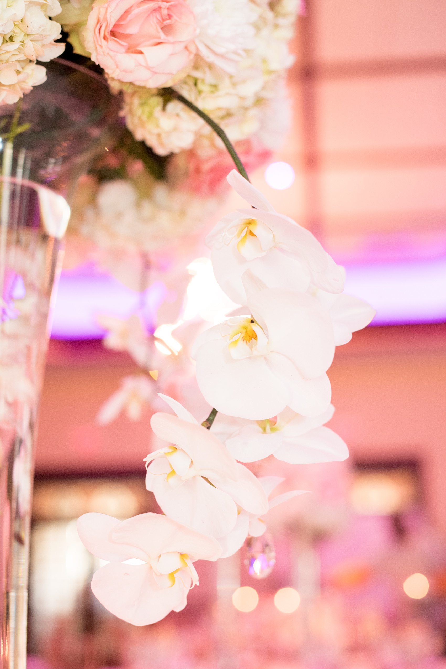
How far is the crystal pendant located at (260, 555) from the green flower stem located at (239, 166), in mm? 275
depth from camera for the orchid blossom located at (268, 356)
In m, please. 0.560
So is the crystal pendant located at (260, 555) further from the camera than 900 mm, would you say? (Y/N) N
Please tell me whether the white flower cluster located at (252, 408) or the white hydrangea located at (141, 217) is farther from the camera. white hydrangea
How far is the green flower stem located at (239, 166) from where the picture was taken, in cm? 62.3
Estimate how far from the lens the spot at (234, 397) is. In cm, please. 55.3
